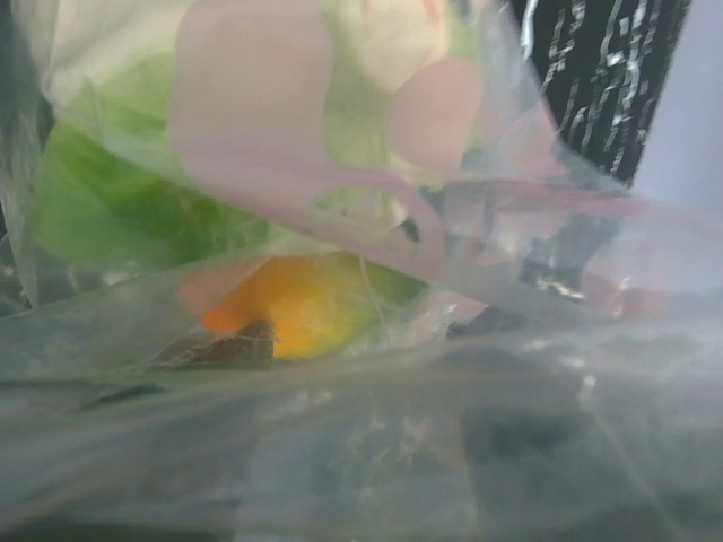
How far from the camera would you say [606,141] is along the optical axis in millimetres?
347

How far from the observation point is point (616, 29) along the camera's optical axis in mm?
299

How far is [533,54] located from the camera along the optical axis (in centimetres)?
25.8

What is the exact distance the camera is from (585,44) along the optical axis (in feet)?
0.93

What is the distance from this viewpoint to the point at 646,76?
0.35 m

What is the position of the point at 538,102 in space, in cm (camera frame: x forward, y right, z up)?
(27.6, 11.1, 10.9)

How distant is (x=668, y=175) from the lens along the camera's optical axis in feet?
1.40

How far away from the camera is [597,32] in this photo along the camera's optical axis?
28.7 cm

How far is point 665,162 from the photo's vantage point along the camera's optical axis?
418mm

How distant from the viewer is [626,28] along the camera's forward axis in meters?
0.31
